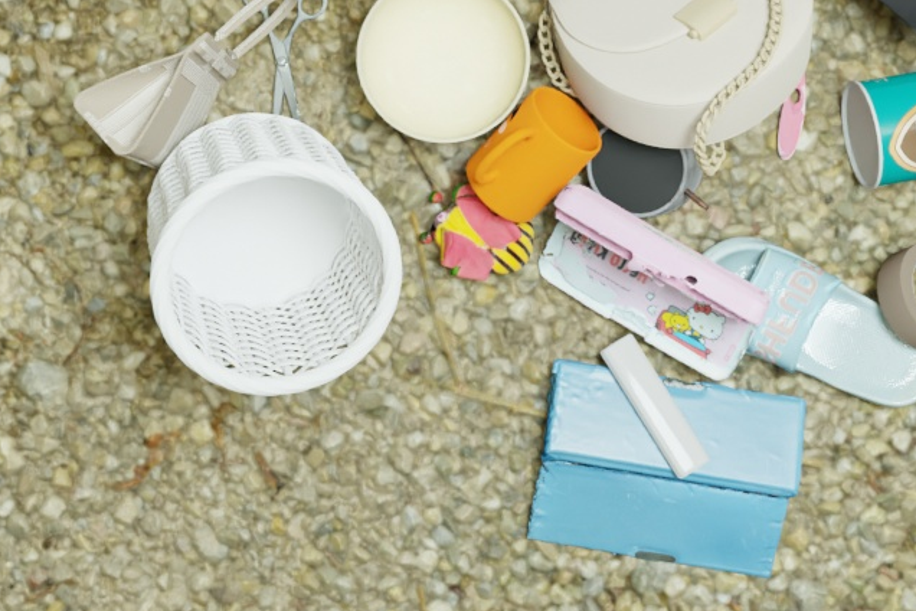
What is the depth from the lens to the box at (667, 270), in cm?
114.3
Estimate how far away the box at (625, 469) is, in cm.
117.9
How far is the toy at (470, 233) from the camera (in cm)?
119.2
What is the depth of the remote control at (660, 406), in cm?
116.2
